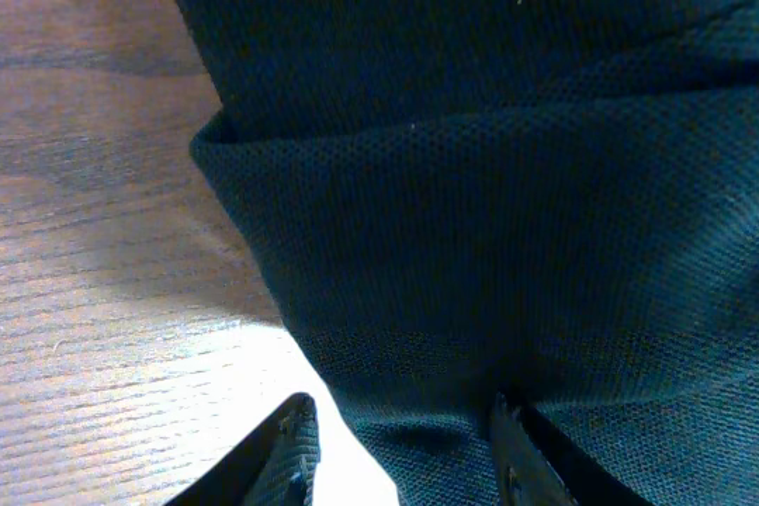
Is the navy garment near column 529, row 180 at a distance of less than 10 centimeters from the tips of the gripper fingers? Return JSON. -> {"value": true}
